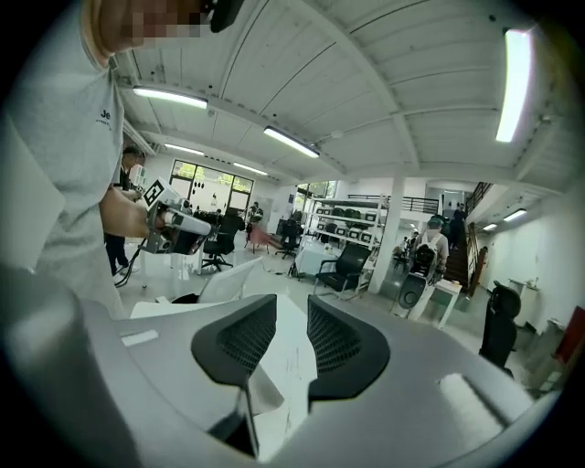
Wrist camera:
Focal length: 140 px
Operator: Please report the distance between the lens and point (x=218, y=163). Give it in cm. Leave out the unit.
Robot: 493
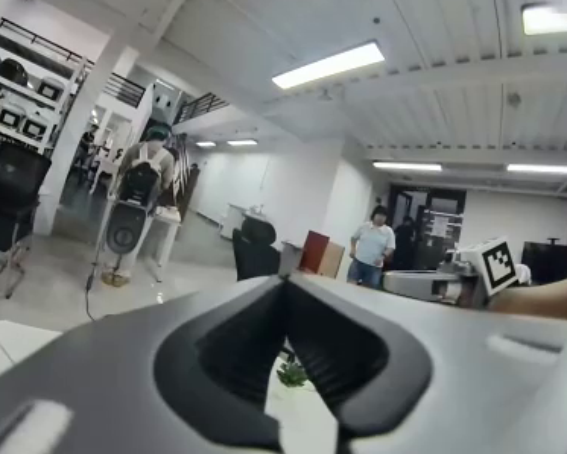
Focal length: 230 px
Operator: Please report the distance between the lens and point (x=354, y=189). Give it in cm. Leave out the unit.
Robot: 434
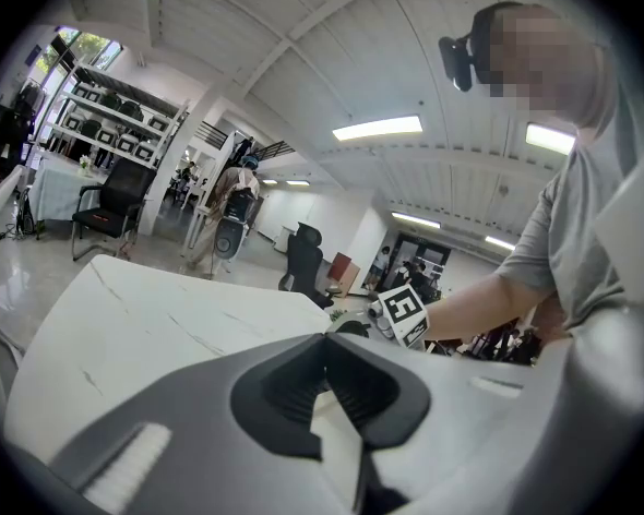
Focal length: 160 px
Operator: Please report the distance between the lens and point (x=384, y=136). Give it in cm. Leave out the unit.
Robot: 208
